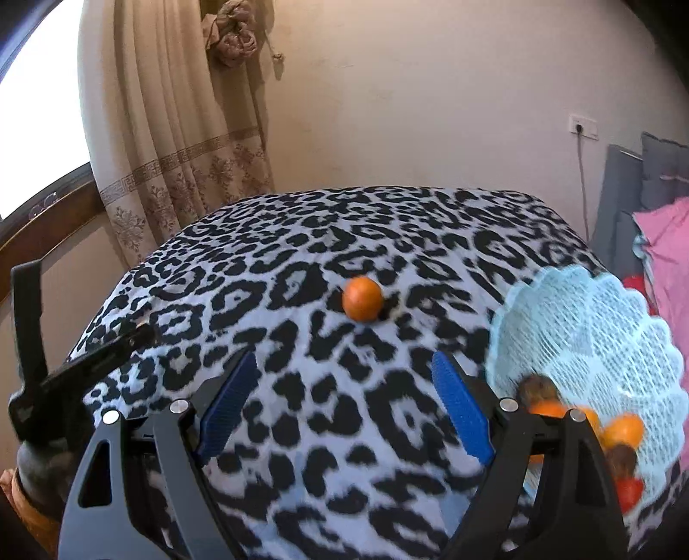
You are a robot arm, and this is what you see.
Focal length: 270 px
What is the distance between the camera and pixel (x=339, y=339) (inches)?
Close to 9.2 inches.
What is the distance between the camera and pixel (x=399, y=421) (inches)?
Close to 6.5 inches.
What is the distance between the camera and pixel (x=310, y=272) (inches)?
Close to 12.1 inches.
